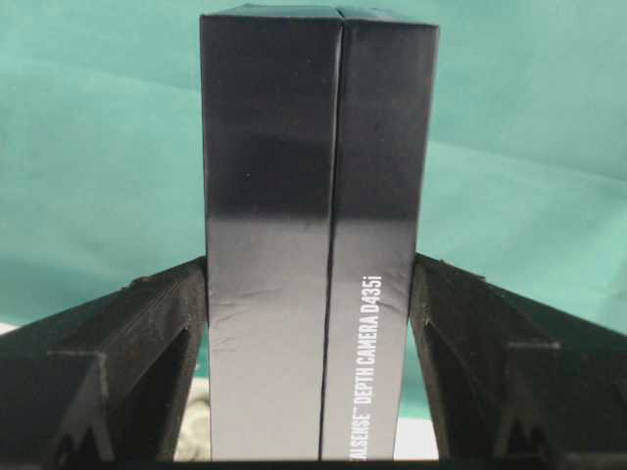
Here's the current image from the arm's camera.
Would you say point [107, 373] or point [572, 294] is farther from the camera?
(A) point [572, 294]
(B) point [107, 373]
A
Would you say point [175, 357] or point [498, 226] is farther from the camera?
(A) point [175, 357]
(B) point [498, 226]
B
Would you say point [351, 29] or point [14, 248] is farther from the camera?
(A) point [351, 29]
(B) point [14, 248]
B
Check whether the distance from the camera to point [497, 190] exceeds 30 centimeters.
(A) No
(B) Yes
B
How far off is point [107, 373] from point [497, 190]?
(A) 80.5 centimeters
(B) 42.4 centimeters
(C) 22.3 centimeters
B
